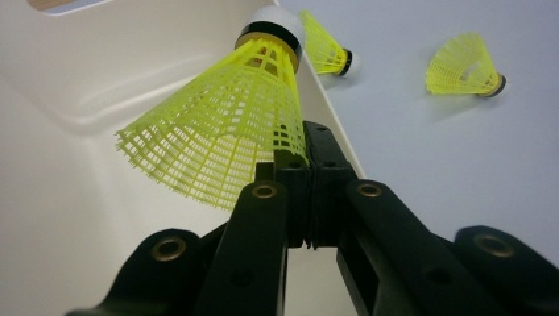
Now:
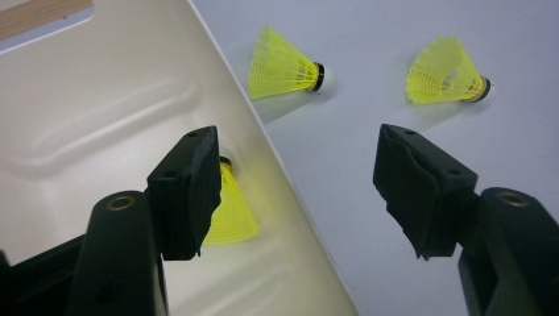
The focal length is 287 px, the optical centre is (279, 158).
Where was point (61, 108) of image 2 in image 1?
[107, 72]
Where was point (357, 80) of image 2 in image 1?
[380, 69]
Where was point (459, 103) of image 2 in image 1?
[474, 97]
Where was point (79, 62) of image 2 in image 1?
[132, 28]
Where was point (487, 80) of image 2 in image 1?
[503, 77]
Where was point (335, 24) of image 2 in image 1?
[363, 16]
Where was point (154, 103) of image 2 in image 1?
[191, 75]
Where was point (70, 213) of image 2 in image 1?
[109, 169]
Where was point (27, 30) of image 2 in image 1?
out of view
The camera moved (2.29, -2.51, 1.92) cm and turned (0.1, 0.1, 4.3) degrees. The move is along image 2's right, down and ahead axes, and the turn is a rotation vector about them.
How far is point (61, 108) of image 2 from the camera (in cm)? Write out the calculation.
Same point in image 1: (107, 72)
Lens distortion: small
With the camera's turn undone = (107, 72) rotated by (-0.1, -0.1, -4.3) degrees = (100, 86)
Disparity in x = 100 - 61 = 39 px
Pixels from centre = 100 - 279 = -179 px
Depth = (focal length * move right - pixels from centre * move ahead) / disparity = (287 * 2.29 - (-179) * 1.92) / 39 = (657.23 - (-343.68)) / 39 = 1000.91 / 39 = 25.7 cm
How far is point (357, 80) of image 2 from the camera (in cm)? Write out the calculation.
Same point in image 1: (380, 69)
Lens distortion: small
With the camera's turn undone = (380, 69) rotated by (-0.1, -0.1, -4.3) degrees = (372, 62)
Disparity in y = 62 - 80 = -18 px
Pixels from centre = 62 - 158 = -96 px
Depth = (focal length * move down - pixels from centre * move ahead) / disparity = (287 * (-2.51) - (-96) * 1.92) / (-18) = (-720.37 - (-184.32)) / (-18) = -536.05 / (-18) = 29.8 cm
